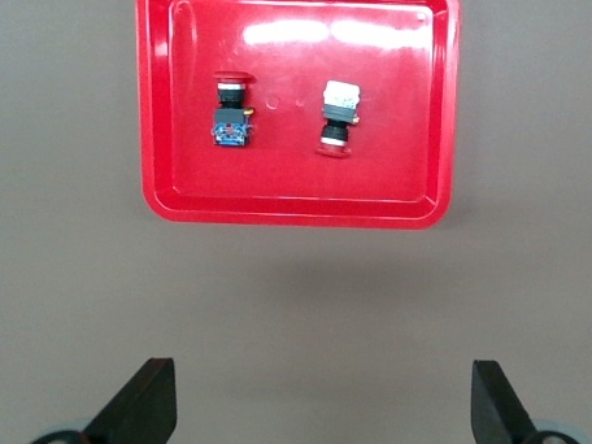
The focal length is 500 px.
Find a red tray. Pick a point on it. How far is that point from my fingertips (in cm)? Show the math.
Where the fingertips would meet: at (325, 371), depth: about 16.4 cm
Red tray: at (296, 196), depth: about 57.0 cm
Ahead = object depth - fingertip depth = 57.0 - 16.4 = 40.6 cm
Right of the fingertips: about -5.8 cm
Down from the fingertips: about -4.4 cm
Straight-line distance = sqrt(ahead^2 + right^2 + down^2) = sqrt(40.6^2 + (-5.8)^2 + (-4.4)^2) = 41.2 cm
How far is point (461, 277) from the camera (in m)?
0.584
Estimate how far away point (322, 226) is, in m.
0.576
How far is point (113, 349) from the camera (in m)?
0.602
